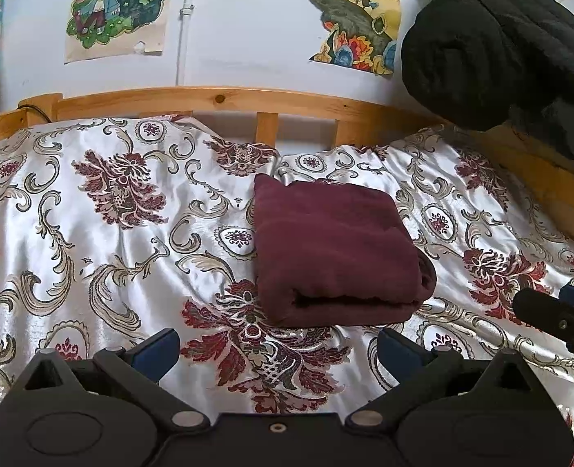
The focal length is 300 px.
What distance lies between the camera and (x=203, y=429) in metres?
0.05

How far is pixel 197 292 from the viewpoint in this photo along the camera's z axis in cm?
32.1

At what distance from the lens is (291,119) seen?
0.70 meters

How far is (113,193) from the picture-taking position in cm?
39.7

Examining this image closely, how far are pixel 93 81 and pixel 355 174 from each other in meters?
0.66

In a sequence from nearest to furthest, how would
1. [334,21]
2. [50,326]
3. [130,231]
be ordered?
[50,326]
[130,231]
[334,21]

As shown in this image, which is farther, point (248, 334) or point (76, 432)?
point (248, 334)

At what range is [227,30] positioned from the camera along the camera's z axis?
608mm

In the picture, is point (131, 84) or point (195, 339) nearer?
point (195, 339)

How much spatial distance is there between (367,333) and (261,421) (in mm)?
256

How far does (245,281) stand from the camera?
357 mm

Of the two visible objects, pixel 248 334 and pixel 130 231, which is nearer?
pixel 248 334

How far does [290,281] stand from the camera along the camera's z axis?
0.27 meters

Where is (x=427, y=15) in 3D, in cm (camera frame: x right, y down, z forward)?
(28.6, -45.0, 45.5)

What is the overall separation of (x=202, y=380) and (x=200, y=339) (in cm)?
4.2

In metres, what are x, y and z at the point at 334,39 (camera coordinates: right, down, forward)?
(0.125, -0.507, 0.672)

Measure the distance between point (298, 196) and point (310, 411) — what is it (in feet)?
1.12

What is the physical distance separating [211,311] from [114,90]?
624 millimetres

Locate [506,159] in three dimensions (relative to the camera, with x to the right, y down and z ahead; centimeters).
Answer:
(55.0, -19.9, 61.0)

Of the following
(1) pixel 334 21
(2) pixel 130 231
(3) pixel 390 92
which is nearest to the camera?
(2) pixel 130 231

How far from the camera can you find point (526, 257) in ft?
1.26

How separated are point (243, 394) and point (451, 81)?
0.59 meters

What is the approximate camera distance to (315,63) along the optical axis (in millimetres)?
691
